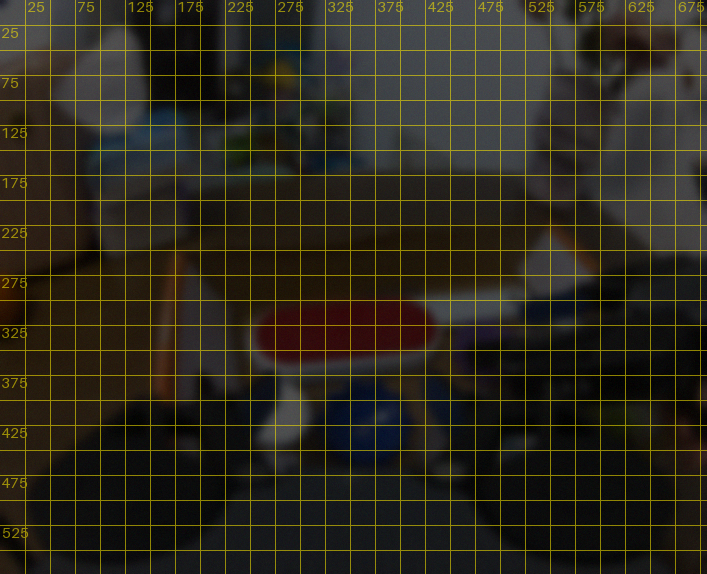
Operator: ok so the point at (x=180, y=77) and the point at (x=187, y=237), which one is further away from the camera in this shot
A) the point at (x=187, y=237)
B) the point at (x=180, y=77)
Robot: B)
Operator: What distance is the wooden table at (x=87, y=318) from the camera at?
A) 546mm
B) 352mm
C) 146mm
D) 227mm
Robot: D)
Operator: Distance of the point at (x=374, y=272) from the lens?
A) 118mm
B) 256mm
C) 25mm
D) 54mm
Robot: B)
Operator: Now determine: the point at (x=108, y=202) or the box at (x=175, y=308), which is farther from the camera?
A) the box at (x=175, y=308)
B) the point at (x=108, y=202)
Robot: B)
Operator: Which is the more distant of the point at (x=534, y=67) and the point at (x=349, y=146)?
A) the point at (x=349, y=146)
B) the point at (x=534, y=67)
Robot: A)
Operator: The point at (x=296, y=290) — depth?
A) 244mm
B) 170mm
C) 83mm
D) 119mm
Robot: A)
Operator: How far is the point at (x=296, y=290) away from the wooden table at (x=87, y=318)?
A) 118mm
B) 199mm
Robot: B)
